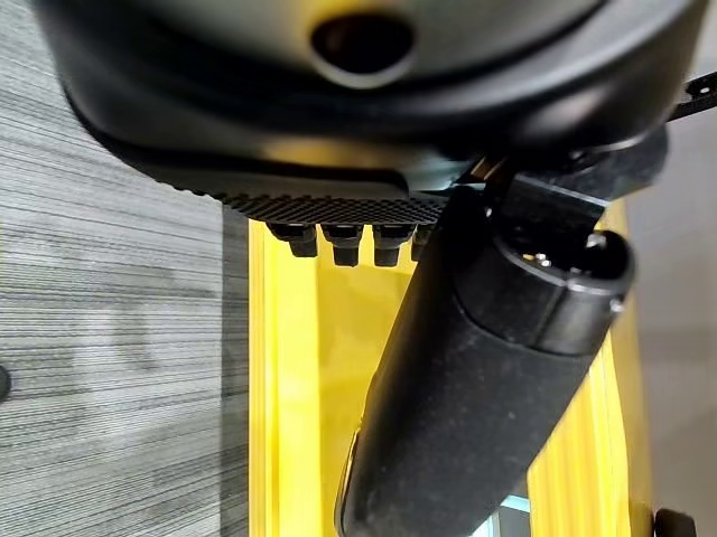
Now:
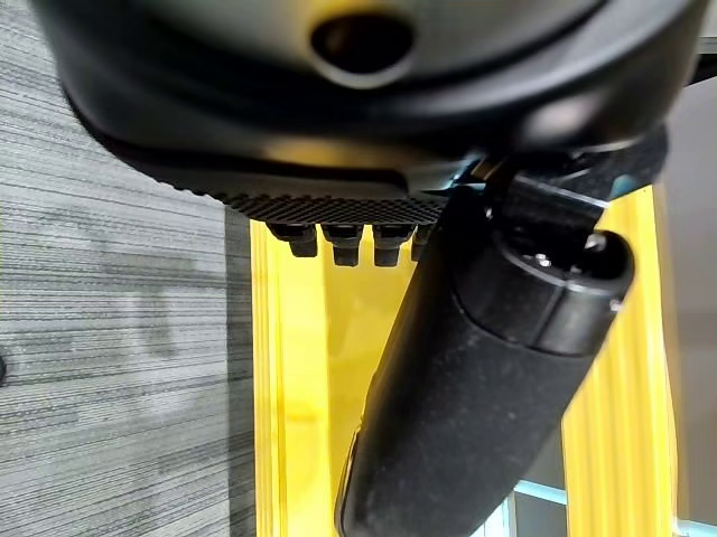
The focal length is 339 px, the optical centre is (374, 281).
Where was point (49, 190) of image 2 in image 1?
[59, 215]
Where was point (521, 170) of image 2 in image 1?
on the gripper
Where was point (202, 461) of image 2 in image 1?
[195, 474]
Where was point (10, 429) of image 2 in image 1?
[12, 441]
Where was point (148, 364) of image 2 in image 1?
[145, 379]
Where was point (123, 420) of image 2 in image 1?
[121, 433]
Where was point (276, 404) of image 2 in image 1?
[270, 416]
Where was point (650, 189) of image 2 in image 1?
hidden
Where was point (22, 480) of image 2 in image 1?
[21, 492]
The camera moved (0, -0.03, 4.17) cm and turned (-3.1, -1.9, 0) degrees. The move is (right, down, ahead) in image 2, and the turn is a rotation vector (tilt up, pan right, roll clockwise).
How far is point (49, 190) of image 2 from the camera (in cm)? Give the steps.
Match in image 1: (59, 215)
Lens distortion: small
Corrected for the turn = (59, 215) rotated by (3.1, 1.9, 0) degrees = (76, 198)
Disparity in x = 76 - 49 = 27 px
Pixels from centre = 76 - 374 = -298 px
Depth = (focal length * move right - pixels from centre * move ahead) / disparity = (339 * 0 - (-298) * 4.17) / 27 = (0 - (-1242.66)) / 27 = 1242.66 / 27 = 46.0 cm
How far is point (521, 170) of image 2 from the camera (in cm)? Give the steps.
Match in image 1: it moves with the camera, so can't triangulate
Depth ~ 6.1 cm
